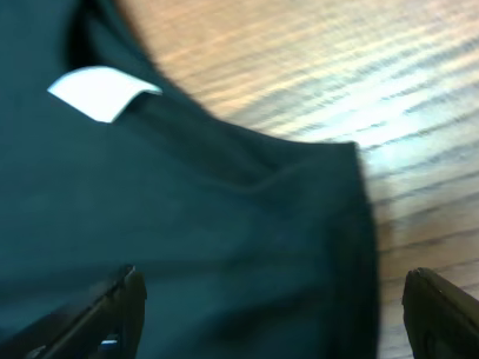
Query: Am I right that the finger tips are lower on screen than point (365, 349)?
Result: No.
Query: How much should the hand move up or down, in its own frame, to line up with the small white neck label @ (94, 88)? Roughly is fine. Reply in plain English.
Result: For the arm to point straight at the small white neck label @ (94, 88), its up/down shift in the gripper's own frame is 0.03 m up.
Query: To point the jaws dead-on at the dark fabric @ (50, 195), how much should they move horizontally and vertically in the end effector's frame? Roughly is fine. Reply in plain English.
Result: The sideways and vertical offset from the gripper's axis to the dark fabric @ (50, 195) is 0.11 m left and 0.03 m down.
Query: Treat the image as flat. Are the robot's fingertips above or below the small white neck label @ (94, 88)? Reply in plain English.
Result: The robot's fingertips appear below the small white neck label @ (94, 88) in the image.
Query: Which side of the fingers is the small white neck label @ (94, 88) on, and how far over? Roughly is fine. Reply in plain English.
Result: Relative to the jaws, the side-to-side position of the small white neck label @ (94, 88) is 0.07 m left.
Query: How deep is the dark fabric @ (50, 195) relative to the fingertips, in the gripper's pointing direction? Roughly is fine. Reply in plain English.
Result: Only counting the approach direction, the dark fabric @ (50, 195) is forward of the fingertip plane by 0.09 m.
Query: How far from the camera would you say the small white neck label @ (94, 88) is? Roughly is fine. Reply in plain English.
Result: From the lens, the small white neck label @ (94, 88) is about 0.16 m away.
